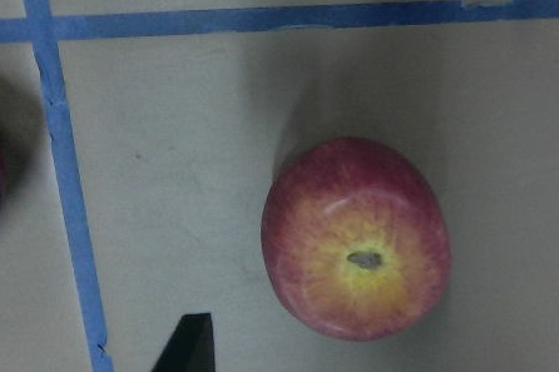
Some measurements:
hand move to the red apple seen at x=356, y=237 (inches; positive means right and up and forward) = [-0.3, +0.3, +2.0]
